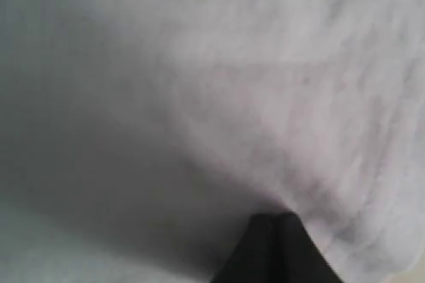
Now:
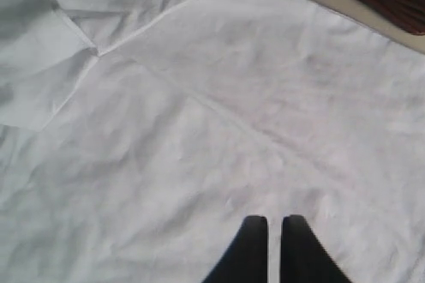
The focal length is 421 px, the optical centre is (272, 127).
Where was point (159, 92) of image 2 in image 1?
out of view
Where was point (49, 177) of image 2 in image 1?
out of view
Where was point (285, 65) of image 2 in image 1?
out of view
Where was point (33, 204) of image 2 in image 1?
out of view
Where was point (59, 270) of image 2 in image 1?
out of view
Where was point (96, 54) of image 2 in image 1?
out of view
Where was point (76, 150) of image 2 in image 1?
out of view
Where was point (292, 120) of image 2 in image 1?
out of view
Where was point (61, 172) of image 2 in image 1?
out of view
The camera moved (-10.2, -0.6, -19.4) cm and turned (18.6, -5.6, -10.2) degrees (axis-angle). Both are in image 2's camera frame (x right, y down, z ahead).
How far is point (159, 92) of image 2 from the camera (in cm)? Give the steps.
In image 1: out of view, so can't triangulate
Depth by eye ≈ 31.0 cm
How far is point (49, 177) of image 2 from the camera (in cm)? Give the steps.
In image 1: out of view, so can't triangulate
Depth by eye ≈ 30.5 cm
